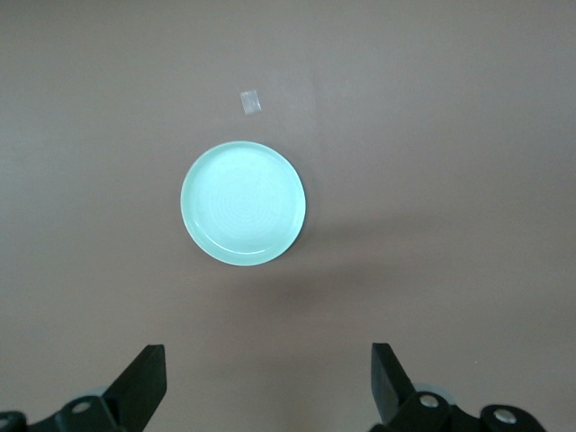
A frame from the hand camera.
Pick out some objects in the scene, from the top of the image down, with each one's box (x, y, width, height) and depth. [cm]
clear tape piece: [240, 90, 22, 25], 49.5 cm
light turquoise plate: [181, 141, 125, 125], 52.1 cm

